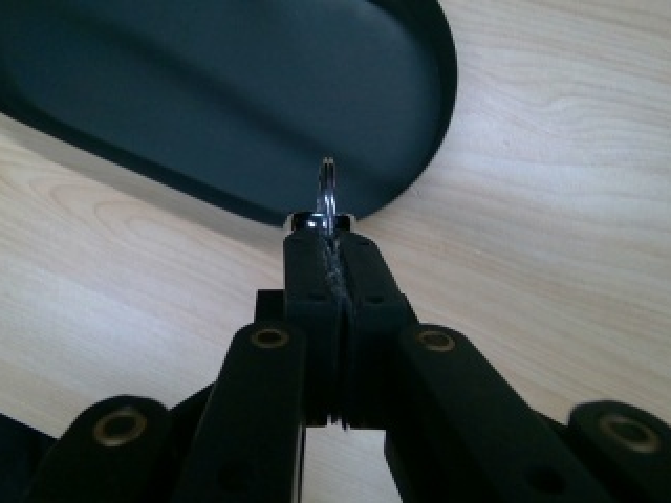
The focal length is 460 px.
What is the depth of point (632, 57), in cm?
24.7
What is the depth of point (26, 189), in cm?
27.7
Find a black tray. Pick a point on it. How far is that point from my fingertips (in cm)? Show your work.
Where the fingertips would meet: pixel (324, 277), depth ≈ 11.2 cm
Black tray: pixel (212, 91), depth ≈ 26.6 cm
Forward = object depth - fingertip depth = 26.6 - 11.2 = 15.4 cm
Right of the fingertips ≈ -5.3 cm
Down from the fingertips ≈ -10.0 cm
Straight-line distance = sqrt(forward^2 + right^2 + down^2) = sqrt(15.4^2 + (-5.3)^2 + (-10.0)^2) = 19.1 cm
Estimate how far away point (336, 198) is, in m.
0.26
